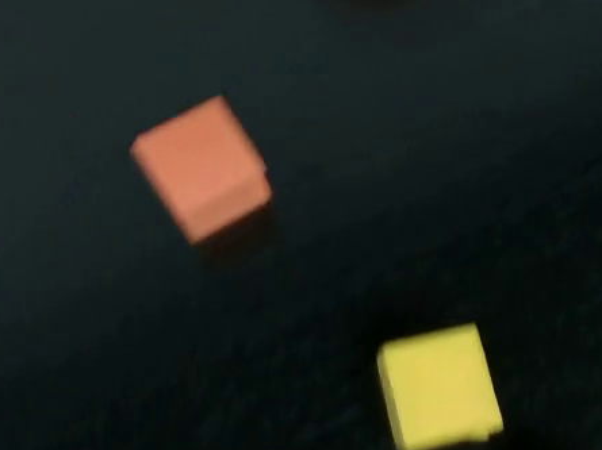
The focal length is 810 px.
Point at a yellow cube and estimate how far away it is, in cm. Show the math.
Pixel: (440, 397)
Opposite edges: (426, 333), (451, 443)
Size in the image = √((451 - 426)² + (443 - 333)²) = 113 px
Real size ≈ 3.9 cm
Distance = focal length × real size / size in the image = 810 × 3.9 / 113 = 28.0 cm
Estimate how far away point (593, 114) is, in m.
0.382
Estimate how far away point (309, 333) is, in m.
0.338
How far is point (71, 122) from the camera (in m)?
0.363
